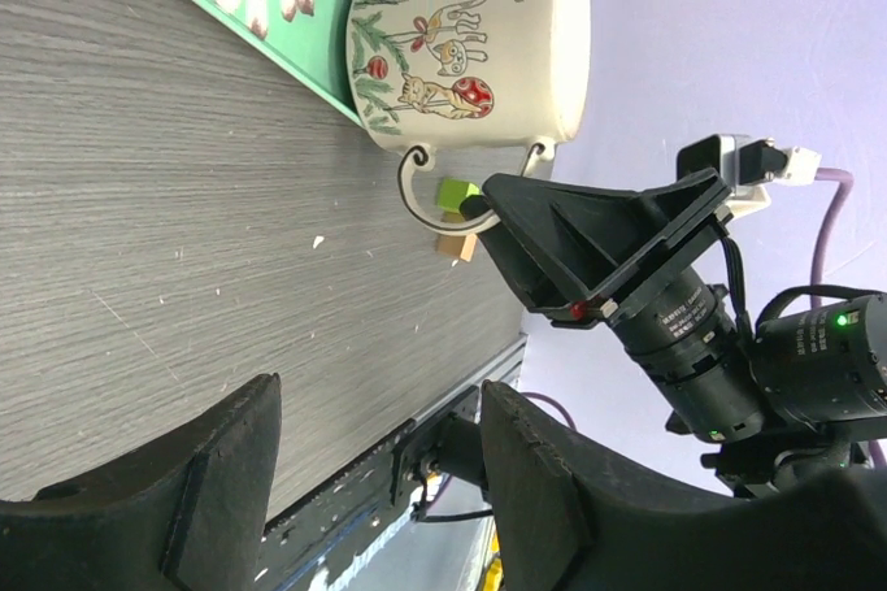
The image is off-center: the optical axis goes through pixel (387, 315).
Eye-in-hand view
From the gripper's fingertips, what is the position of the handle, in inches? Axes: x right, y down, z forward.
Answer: (0.8, -4.4, 7.5)
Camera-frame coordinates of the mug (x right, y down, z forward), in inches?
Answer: (1.5, -4.8, 10.8)
